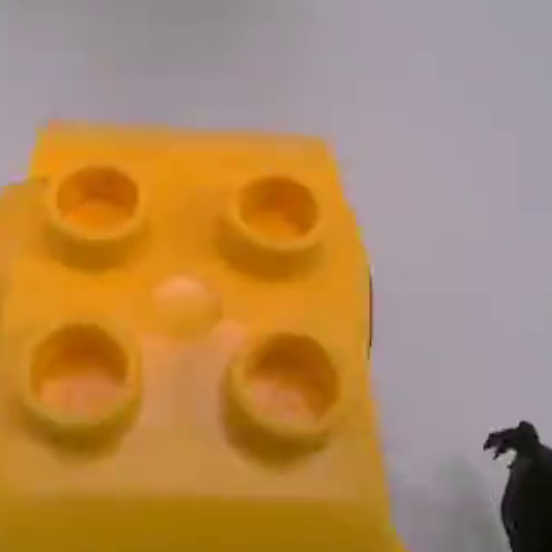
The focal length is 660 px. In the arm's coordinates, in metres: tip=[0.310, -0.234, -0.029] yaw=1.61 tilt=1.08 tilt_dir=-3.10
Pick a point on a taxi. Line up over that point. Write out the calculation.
Taxi: pixel (179, 390)
Spot straight below the gripper: (186, 482)
Gap right in the image ≈ 0.000 m
Gap up in the image ≈ -0.001 m
Image right, in the arm's axes = (cos(yaw), sin(yaw)) = (cos(1.61), sin(1.61)) = (-0.039, 0.999)
Image up, in the arm's axes = (-sin(yaw), cos(yaw)) = (-0.999, -0.039)
Move = gap right × image right + gap up × image up = 0.000 × (-0.039, 0.999) + (-0.001) × (-0.999, -0.039) = (0.001, 0.000) m
New position = tip + move = (0.310, -0.234) + (0.001, 0.000) = (0.311, -0.234) m
Length of the move = √(0.001² + 0.000²) = 0.001 m
Lined up before the move (within 0.02 m)? 0.001 < 0.02, so yes
